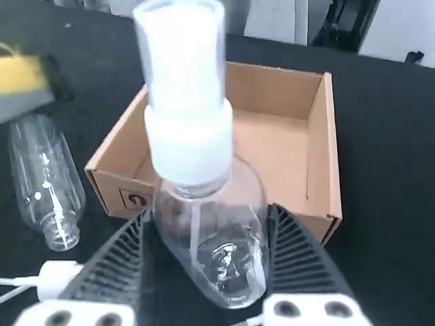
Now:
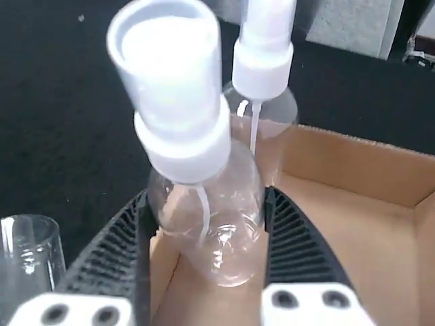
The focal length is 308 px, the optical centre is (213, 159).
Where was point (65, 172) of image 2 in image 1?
[61, 116]
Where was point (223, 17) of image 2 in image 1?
hidden
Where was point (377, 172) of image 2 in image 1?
[278, 92]
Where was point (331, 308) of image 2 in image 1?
on the gripper
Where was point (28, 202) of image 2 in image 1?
hidden
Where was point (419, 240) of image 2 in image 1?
[309, 134]
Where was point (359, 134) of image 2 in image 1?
hidden
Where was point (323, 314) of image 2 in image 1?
on the gripper
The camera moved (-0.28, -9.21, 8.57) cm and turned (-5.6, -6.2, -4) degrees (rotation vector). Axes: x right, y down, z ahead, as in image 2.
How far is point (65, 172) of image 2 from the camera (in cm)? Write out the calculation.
Same point in image 1: (61, 116)
Lens distortion: small
Corrected for the turn = (61, 116) rotated by (5.6, 6.2, 4) degrees = (102, 78)
Shift in y = 78 − 172 = -94 px
Pixels from centre = 78 − 159 = -81 px
Depth = (focal length × move down − pixels from centre × move ahead) ÷ shift = (308 × (-9.21) − (-81) × 8.57) ÷ (-94) = (-2836.68 − (-694.17)) ÷ (-94) = -2142.51 ÷ (-94) = 22.8 cm
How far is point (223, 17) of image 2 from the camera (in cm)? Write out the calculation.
Same point in image 1: hidden, so can't triangulate
Depth by eye ≈ 40.0 cm
